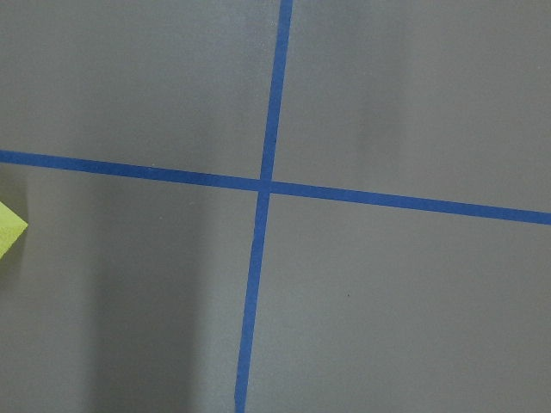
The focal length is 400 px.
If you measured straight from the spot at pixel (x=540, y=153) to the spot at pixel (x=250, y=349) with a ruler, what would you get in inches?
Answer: 11.8 inches
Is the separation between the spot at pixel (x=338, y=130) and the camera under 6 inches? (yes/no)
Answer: no
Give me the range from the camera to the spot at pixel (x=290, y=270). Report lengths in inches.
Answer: 13.2 inches
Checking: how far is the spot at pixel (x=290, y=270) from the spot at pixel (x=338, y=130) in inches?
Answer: 4.9 inches
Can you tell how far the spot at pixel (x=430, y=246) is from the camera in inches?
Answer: 13.4 inches
